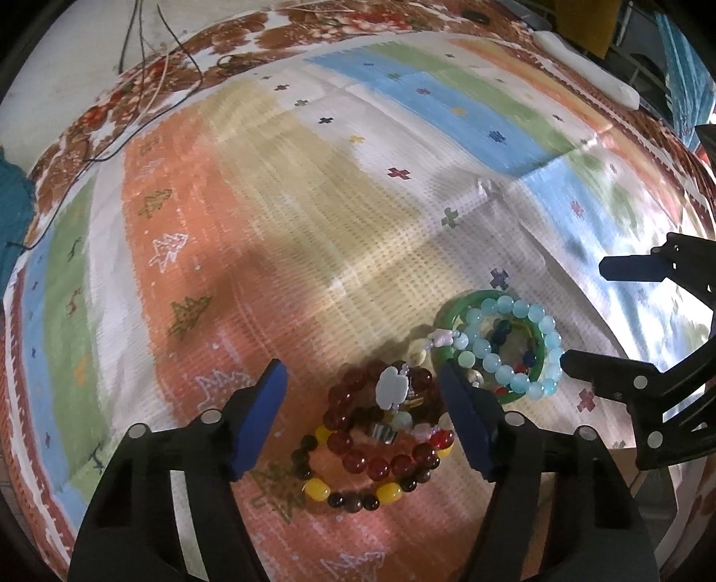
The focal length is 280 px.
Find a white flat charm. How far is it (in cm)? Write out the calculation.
Location: (393, 388)
Endpoints: (383, 410), (398, 373)
Size in the image = √((398 − 383)² + (410 − 373)²) = 40 px
True size ≈ 2.1 cm
Depth = focal length × true size ÷ size in the image = 280 × 2.1 ÷ 40 = 14.7 cm
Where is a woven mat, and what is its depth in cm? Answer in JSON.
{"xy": [313, 201], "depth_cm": 19.5}
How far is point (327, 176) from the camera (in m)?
0.205
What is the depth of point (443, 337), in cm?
14.5
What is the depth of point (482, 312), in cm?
16.0
